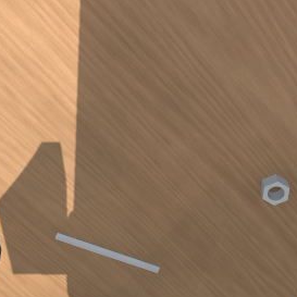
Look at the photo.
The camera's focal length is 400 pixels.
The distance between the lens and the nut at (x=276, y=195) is 0.156 metres.
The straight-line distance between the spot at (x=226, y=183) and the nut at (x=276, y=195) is 0.020 metres.
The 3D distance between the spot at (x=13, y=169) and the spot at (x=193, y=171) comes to 0.070 metres.
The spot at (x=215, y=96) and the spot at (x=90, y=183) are 0.061 metres apart.
